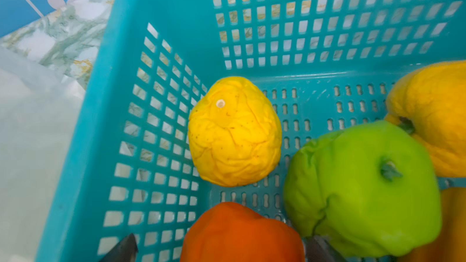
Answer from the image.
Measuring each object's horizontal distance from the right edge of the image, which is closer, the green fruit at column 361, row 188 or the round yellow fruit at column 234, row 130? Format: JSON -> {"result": "the green fruit"}
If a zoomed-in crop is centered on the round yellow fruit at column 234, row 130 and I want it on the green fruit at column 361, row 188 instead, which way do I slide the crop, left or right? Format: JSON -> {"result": "right"}
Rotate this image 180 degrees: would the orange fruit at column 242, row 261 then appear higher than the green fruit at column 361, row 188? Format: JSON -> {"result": "yes"}
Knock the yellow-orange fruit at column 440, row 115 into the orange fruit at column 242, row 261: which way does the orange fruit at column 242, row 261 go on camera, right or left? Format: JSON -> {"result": "left"}
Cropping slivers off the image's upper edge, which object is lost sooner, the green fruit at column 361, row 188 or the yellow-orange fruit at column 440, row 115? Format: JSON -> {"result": "the yellow-orange fruit"}
